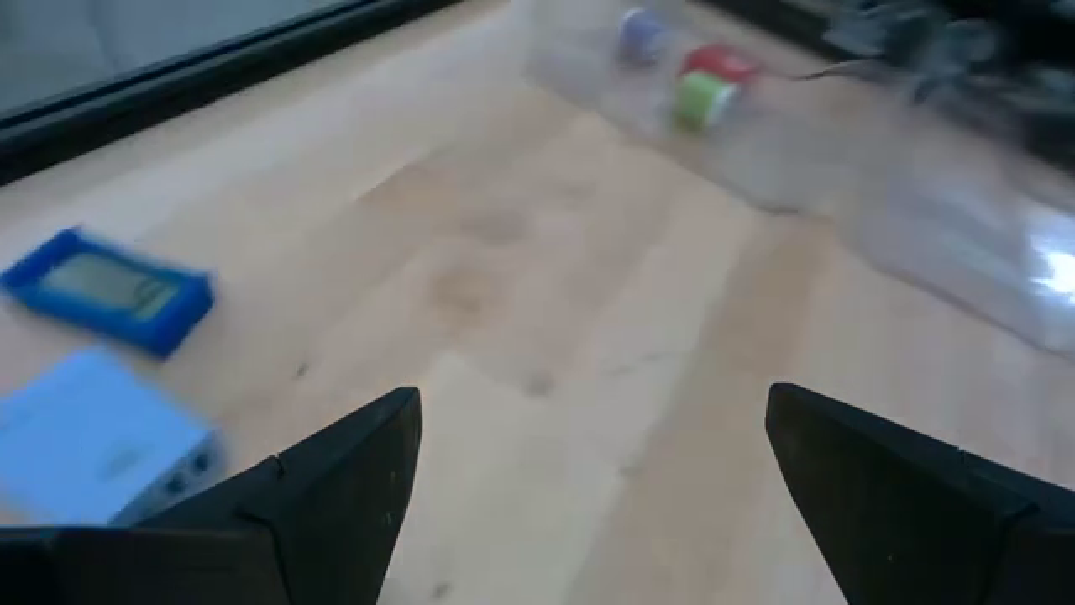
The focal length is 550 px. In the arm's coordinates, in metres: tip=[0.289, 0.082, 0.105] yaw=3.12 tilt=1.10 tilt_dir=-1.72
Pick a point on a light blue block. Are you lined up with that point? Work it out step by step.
Light blue block: pixel (110, 452)
Going straight down, the gripper lands at: (490, 575)
Offset right in the image ~ -0.126 m
Offset up in the image ~ 0.021 m
Image right, in the arm's axes = (cos(yaw), sin(yaw)) = (cos(3.12), sin(3.12)) = (-1.000, 0.022)
Image up, in the arm's axes = (-sin(yaw), cos(yaw)) = (-0.022, -1.000)
Move = offset right * image right + offset up * image up = -0.126 * (-1.000, 0.022) + 0.021 * (-0.022, -1.000) = (0.126, -0.024) m
Target = tip + move = (0.289, 0.082) + (0.126, -0.024) = (0.415, 0.058) m
Distance to move = sqrt(0.126**2 + (-0.024)**2) = 0.128 m
Lined up (within 0.02 m)? 0.128 >= 0.02, so no
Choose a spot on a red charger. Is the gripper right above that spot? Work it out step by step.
Red charger: pixel (714, 59)
Going straight down, the gripper lands at: (490, 575)
Offset right in the image ~ 0.145 m
Offset up in the image ~ 0.375 m
Image right, in the arm's axes = (cos(yaw), sin(yaw)) = (cos(3.12), sin(3.12)) = (-1.000, 0.022)
Image up, in the arm's axes = (-sin(yaw), cos(yaw)) = (-0.022, -1.000)
Move = offset right * image right + offset up * image up = 0.145 * (-1.000, 0.022) + 0.375 * (-0.022, -1.000) = (-0.153, -0.372) m
Target = tip + move = (0.289, 0.082) + (-0.153, -0.372) = (0.136, -0.290) m
Distance to move = sqrt((-0.153)**2 + (-0.372)**2) = 0.402 m
Lined up (within 0.02 m)? 0.402 >= 0.02, so no
